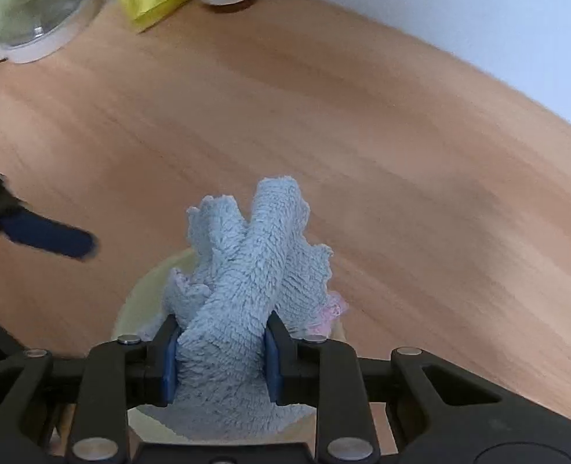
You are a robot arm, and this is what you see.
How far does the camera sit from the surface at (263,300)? about 4.7 inches
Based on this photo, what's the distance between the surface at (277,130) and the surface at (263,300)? about 9.7 inches
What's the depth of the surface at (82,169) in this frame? about 13.9 inches
